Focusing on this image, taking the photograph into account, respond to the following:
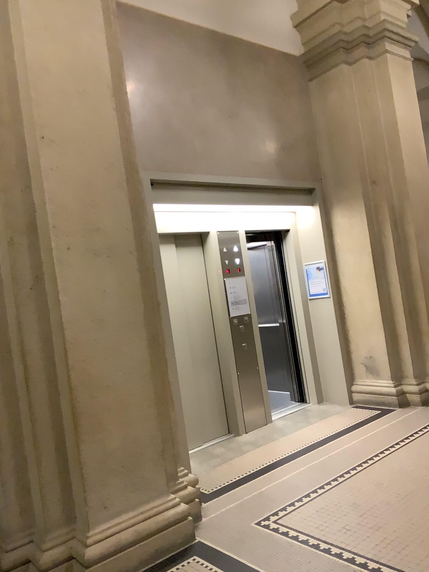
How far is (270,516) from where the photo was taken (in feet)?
10.2

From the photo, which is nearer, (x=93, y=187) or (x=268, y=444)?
(x=93, y=187)

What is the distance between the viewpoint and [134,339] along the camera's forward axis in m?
3.01

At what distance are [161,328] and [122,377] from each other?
598 mm

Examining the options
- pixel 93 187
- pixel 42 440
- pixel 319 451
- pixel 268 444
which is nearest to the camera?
pixel 42 440

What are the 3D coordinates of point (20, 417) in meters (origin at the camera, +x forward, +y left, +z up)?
(2.82, 1.15, -0.82)

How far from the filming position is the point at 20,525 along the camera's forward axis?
283 centimetres

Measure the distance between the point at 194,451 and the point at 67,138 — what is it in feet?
10.2

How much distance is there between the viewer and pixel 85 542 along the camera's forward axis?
2.66 m

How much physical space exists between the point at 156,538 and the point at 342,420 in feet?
8.99

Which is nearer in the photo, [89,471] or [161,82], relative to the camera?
[89,471]

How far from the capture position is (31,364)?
282 centimetres

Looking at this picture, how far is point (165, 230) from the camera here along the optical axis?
457 cm

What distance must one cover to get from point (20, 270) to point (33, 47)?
132cm

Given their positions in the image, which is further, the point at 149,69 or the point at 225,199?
the point at 225,199

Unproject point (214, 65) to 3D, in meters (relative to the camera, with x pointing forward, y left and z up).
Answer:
(4.94, -0.01, 2.24)

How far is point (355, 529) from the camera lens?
2.82 meters

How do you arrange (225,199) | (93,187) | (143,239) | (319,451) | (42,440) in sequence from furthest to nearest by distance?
(225,199) > (319,451) > (143,239) > (93,187) > (42,440)

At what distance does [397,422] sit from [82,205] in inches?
144

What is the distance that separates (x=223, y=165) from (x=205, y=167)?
24cm

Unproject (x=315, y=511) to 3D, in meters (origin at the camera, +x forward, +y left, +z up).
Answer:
(3.10, -0.66, -1.51)

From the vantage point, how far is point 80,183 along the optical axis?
2893mm

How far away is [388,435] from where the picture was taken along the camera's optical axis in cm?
432
